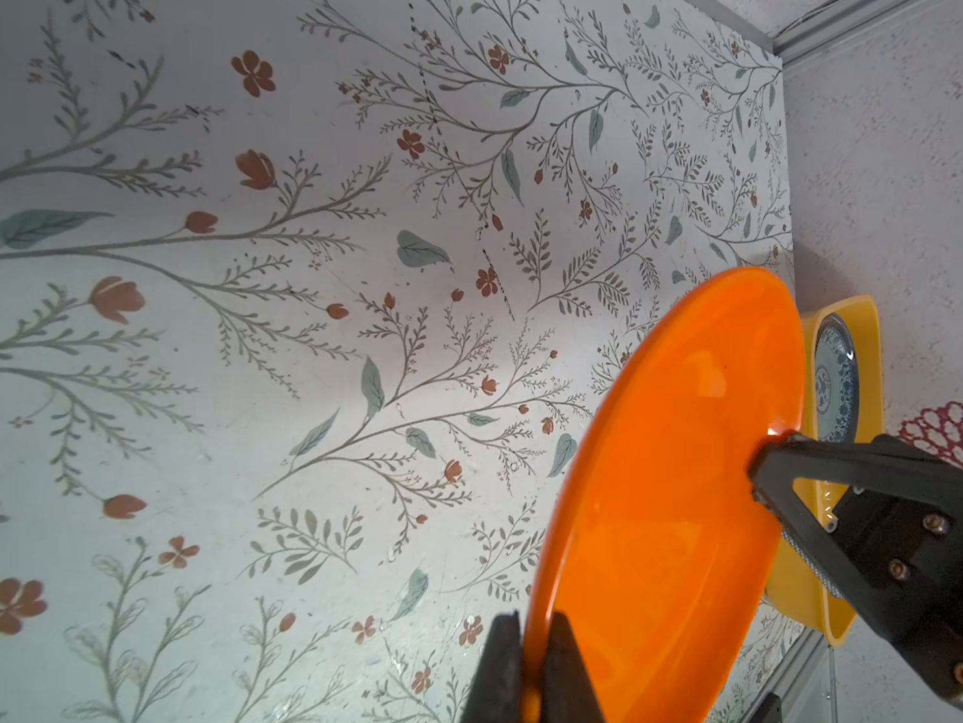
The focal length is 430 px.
Q1. Could you tell me how far to the left or right the orange plate seen at (664, 538) is from the fingers (meters)? A rough figure will do. Number only. Positive means right.
A1. 0.05

Q2. How far forward of the tool tip is the orange plate seen at (664, 538), along the tool axis (meters)? A rough figure will do. Number only.
A2. 0.05

